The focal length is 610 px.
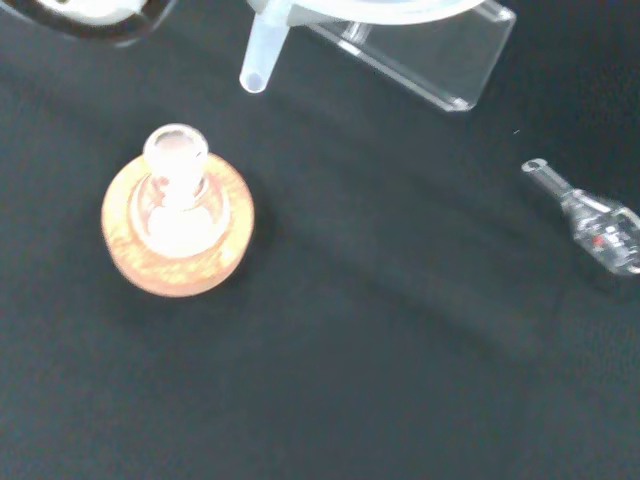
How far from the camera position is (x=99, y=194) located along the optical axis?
35.1cm

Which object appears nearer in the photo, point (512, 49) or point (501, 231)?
point (501, 231)

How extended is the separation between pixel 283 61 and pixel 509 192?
17.6 centimetres

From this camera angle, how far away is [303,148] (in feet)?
1.283

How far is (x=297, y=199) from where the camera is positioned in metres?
0.379

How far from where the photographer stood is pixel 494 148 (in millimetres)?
427

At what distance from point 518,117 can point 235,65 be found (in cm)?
20.2

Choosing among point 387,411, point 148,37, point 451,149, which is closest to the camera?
point 387,411

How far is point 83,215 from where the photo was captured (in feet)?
1.133

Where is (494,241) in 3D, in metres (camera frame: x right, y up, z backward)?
(0.113, 0.000, -0.404)

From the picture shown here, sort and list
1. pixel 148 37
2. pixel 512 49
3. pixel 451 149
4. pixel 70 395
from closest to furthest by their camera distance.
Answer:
pixel 70 395 < pixel 148 37 < pixel 451 149 < pixel 512 49

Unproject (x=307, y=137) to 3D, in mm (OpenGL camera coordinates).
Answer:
(-10, 67, -394)

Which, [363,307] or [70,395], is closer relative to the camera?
[70,395]

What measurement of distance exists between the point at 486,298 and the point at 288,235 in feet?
0.436

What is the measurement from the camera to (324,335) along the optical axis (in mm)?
358

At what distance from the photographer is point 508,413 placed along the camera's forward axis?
0.371 m

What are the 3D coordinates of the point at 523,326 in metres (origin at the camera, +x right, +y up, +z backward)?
(0.128, -0.055, -0.391)

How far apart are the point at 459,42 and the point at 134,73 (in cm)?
22.8

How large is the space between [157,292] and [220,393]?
66 mm

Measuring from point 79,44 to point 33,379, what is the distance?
0.201m

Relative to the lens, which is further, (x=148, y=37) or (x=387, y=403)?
(x=148, y=37)

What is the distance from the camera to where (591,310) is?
40.6 cm

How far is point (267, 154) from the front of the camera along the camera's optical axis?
1.259 feet
